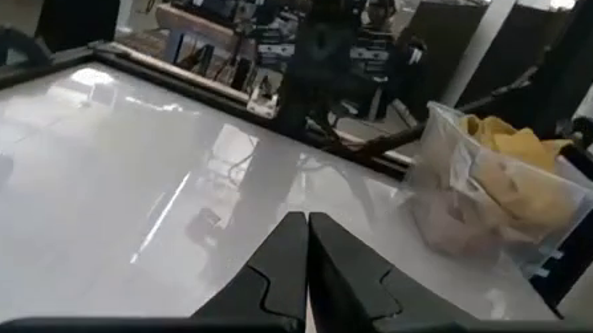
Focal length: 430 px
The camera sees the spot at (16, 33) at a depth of 578 mm.
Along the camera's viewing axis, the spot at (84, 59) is 705 mm out.
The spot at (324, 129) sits 783 mm from the camera.
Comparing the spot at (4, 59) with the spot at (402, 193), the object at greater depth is the spot at (402, 193).
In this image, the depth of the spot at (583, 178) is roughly 575 mm.
